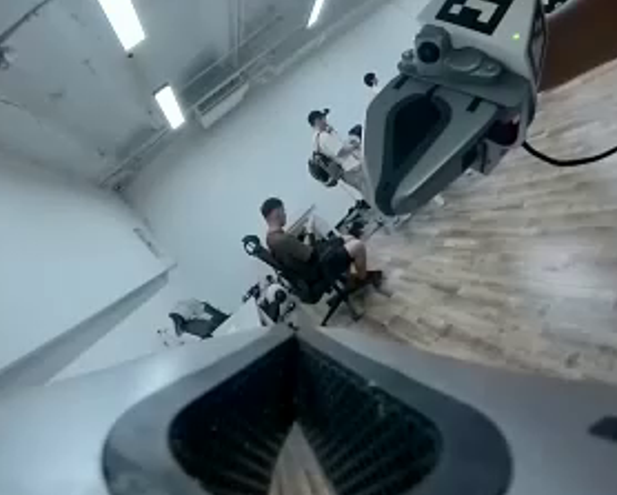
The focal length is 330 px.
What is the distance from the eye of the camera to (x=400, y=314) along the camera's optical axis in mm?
2292

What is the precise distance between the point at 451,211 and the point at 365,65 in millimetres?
3139

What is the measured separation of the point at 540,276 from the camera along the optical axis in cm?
159.0

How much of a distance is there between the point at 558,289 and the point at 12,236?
2.882 meters

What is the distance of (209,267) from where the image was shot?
15.293ft

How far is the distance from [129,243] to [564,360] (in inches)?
145.94

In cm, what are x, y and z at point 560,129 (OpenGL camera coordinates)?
(207.6, 84.8, -226.8)

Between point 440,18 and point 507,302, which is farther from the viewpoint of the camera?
point 507,302

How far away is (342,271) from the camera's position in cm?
265.6

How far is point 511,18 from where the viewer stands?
0.183 m

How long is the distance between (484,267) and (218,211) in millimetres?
3541

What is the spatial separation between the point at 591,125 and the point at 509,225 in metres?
1.040

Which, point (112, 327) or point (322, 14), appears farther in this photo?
point (322, 14)

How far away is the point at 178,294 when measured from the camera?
3.987 meters

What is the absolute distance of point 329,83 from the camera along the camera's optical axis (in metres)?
4.634

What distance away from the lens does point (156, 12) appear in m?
2.250

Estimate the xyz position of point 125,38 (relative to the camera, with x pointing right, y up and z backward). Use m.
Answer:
(-1.196, 1.290, -1.697)

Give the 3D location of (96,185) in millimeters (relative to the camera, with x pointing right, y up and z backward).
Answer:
(-2566, 651, -3598)

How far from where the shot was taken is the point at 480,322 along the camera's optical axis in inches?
67.17

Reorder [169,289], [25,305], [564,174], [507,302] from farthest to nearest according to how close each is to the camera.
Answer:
[169,289]
[564,174]
[507,302]
[25,305]

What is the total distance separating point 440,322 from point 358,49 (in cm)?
442.7

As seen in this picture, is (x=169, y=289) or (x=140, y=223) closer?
(x=169, y=289)

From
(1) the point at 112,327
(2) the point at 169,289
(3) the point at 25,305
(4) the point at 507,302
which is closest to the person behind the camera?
(3) the point at 25,305
